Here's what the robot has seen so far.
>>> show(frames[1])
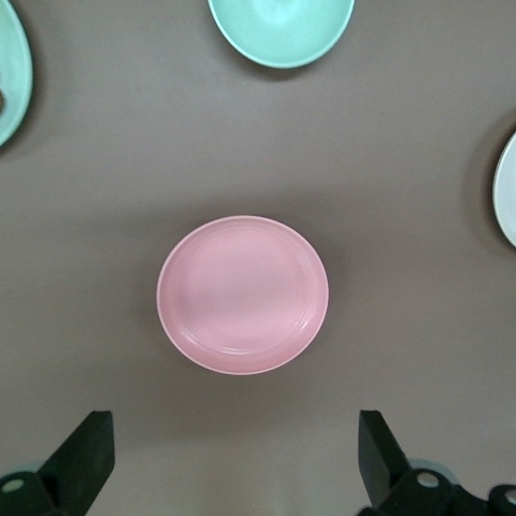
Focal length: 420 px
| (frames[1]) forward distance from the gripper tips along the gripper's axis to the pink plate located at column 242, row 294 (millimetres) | 343 |
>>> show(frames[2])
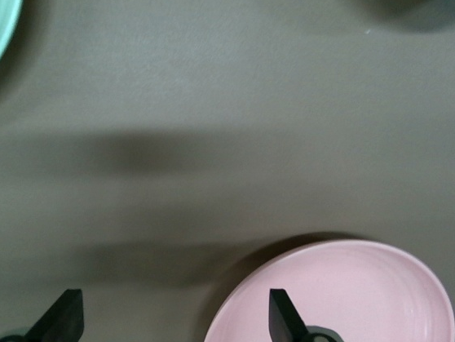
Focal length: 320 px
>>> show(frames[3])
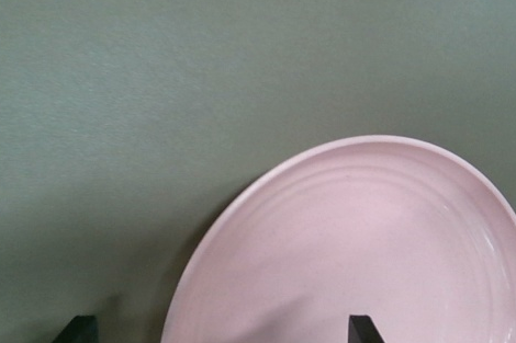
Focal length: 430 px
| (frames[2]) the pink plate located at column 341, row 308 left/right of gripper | right |
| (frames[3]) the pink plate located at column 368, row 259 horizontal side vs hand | right |
